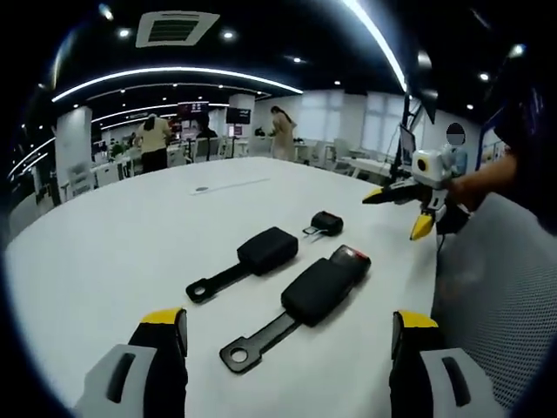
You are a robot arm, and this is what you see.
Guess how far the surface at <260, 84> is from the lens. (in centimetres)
448.3 centimetres, roughly.

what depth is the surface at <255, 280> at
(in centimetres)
That's 22.0 centimetres.

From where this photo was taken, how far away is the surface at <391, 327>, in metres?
0.160 metres or so.

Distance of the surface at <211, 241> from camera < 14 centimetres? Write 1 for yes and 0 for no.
0

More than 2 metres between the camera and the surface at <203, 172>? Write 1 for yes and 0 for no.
0

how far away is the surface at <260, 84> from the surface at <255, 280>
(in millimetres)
Close to 6093 millimetres.

